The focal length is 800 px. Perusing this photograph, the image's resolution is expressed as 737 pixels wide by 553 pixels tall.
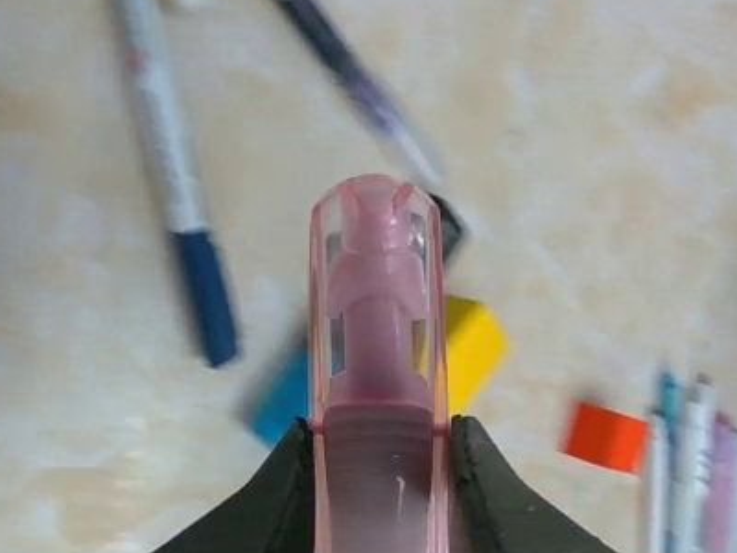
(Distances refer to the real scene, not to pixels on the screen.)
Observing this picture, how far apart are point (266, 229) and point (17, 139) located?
7.7 cm

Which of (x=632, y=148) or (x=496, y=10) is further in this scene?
(x=632, y=148)

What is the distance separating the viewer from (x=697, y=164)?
40.0cm

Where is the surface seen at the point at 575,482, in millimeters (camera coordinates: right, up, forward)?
(98, -97, 368)

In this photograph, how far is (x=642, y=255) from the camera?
14.99 inches

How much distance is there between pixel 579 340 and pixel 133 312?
20.8 cm

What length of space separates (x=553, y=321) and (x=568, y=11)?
12.9cm

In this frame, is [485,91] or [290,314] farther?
[485,91]

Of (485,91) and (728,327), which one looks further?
(728,327)

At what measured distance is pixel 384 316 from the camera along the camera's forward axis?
0.13 m

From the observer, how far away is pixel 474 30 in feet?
0.99

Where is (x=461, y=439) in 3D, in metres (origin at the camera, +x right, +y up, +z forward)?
(0.015, -0.027, 0.131)

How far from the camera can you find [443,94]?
29.5cm

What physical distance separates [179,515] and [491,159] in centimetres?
17.4

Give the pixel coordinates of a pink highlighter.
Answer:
(382, 334)

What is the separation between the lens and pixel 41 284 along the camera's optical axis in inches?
8.52

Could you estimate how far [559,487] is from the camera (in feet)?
1.18

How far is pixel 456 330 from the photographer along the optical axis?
0.28 m
